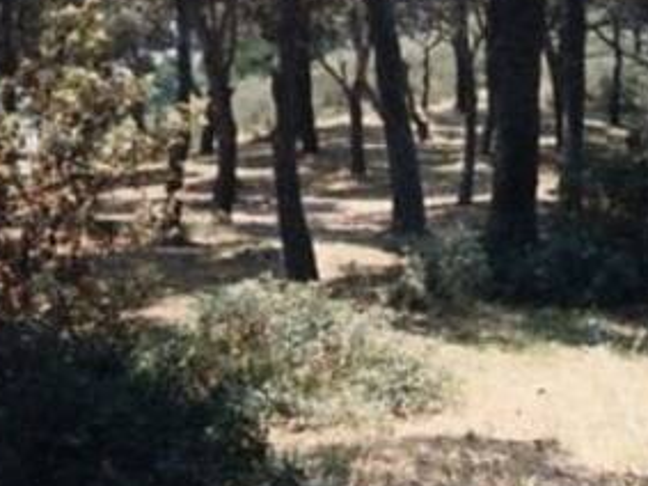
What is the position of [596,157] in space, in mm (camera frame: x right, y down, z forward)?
(2597, -819, 13524)

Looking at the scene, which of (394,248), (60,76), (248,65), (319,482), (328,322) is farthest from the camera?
(248,65)

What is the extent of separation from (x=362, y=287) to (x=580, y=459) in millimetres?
5260

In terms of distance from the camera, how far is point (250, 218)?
1843 centimetres

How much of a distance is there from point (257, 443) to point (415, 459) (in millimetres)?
1771

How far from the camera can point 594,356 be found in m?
9.27

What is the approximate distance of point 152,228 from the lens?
704 cm

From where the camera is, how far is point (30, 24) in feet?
80.0

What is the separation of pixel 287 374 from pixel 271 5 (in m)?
11.6

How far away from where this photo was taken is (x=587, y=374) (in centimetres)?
859

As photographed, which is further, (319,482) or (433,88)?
(433,88)

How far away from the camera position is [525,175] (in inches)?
493

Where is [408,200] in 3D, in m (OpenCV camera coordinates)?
(0.96, -0.48, 16.11)

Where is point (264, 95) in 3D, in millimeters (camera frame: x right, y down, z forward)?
(-1507, -3739, 35843)

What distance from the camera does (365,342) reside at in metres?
7.89

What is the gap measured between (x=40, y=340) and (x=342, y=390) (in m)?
2.98

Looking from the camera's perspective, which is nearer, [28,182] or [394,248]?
[28,182]

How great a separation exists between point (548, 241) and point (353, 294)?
1938 mm

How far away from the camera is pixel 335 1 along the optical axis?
21.2 m

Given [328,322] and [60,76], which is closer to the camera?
[60,76]

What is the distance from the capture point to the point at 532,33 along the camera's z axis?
12.2m

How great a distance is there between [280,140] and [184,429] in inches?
290

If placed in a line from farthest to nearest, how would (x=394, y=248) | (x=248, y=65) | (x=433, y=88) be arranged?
1. (x=433, y=88)
2. (x=248, y=65)
3. (x=394, y=248)
